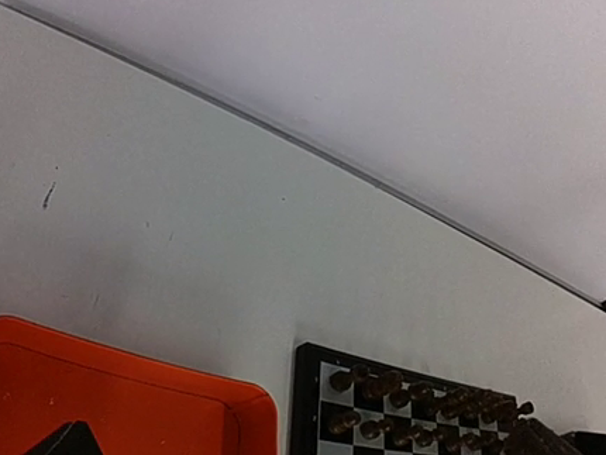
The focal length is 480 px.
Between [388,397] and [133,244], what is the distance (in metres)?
0.245

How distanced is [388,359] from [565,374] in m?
0.353

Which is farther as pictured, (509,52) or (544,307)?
(544,307)

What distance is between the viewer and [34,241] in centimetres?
30.6

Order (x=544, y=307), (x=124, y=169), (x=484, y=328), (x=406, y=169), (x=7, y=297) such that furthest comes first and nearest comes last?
1. (x=544, y=307)
2. (x=406, y=169)
3. (x=484, y=328)
4. (x=124, y=169)
5. (x=7, y=297)

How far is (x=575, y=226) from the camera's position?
0.661 metres

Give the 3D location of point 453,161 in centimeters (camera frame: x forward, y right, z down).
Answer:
(57.3, 18.6, -8.1)

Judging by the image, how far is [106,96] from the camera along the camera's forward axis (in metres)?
0.410

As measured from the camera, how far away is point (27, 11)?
0.419m

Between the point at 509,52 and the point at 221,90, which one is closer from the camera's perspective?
the point at 509,52

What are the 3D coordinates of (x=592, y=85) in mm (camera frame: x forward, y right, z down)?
(464, 332, -160)

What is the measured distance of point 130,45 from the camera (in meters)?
0.461

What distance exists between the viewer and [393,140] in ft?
1.813

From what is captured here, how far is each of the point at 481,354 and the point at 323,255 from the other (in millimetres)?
228

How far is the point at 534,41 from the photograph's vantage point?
17.02 inches

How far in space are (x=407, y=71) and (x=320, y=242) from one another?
0.201 m

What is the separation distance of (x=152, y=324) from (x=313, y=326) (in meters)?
0.141

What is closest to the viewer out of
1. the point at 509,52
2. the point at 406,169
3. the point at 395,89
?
the point at 509,52

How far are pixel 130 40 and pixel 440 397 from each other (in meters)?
0.466

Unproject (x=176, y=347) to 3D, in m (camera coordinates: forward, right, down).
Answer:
(0.329, -0.090, 0.086)

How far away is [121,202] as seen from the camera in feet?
1.198

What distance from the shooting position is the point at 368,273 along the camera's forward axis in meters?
0.479
